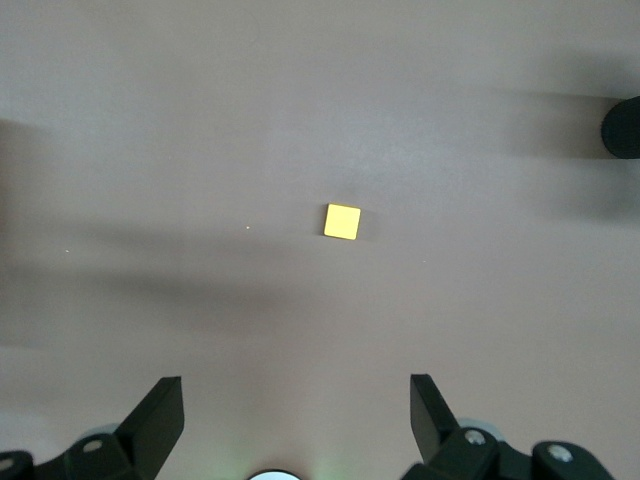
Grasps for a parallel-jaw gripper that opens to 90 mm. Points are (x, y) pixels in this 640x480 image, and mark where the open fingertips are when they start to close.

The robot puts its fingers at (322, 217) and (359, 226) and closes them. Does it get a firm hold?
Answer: Yes

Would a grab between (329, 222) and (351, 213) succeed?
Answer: No

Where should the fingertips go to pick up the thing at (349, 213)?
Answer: [[320, 216], [362, 223]]

